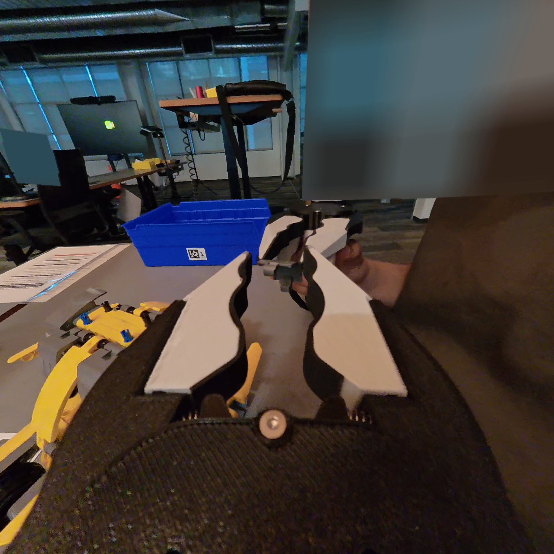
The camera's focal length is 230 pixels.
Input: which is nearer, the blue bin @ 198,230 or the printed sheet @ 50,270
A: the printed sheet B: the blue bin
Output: B
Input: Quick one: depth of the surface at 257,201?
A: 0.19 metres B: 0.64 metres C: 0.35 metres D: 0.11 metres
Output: B
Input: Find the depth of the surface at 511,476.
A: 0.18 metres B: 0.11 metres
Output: A
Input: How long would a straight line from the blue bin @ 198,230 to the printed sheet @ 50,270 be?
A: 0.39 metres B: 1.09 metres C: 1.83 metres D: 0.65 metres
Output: A
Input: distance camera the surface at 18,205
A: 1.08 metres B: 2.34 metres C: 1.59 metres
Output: C
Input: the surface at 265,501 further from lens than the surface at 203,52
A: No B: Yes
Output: A
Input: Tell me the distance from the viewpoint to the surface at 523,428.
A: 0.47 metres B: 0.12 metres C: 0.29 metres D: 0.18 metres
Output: D
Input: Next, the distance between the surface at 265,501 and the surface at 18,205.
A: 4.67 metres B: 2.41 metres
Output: B
